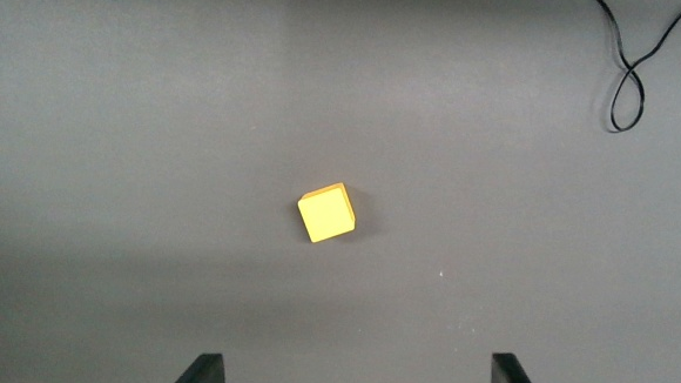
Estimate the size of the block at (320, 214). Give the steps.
Actual size: about 5.3 cm
Opposite edges: (304, 220), (350, 205)
Size in pixels = sqrt((350 - 304)^2 + (220 - 205)^2) = 48 px
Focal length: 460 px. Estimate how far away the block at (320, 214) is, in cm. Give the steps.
Depth = focal length * actual size / size in pixels = 460 * 5.3 / 48 = 50.8 cm
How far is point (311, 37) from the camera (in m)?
0.52
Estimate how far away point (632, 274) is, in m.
0.58
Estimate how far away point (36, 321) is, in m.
0.56
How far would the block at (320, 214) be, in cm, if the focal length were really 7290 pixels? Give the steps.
Depth = focal length * actual size / size in pixels = 7290 * 5.3 / 48 = 804.9 cm
